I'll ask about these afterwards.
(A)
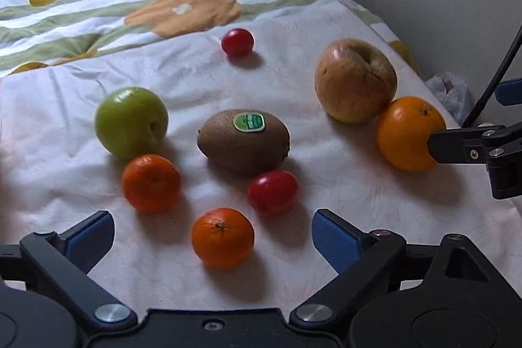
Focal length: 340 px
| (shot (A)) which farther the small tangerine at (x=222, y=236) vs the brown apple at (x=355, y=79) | the brown apple |
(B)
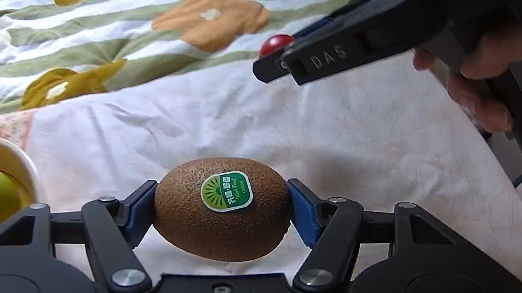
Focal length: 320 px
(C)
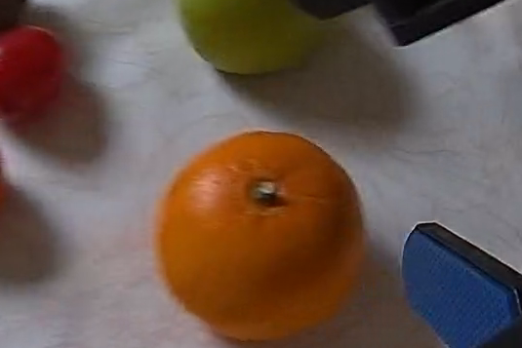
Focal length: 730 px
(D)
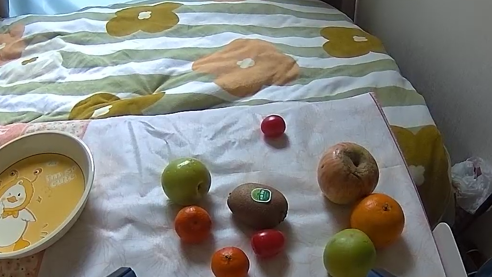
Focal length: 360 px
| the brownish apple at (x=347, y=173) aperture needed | 7.1 centimeters |
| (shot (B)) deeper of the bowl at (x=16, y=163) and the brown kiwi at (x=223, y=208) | the bowl |
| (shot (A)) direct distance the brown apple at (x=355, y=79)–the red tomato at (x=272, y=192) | 10.8 centimeters |
